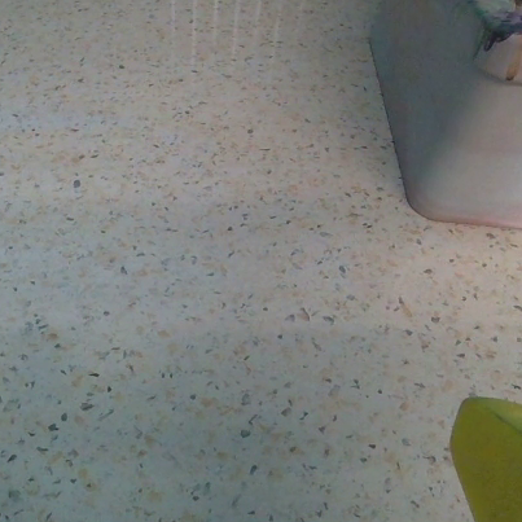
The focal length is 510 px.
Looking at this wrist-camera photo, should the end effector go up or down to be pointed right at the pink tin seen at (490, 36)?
It has to go up to point at the pink tin.

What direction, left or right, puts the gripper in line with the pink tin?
Right!

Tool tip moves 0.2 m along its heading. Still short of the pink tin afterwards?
no

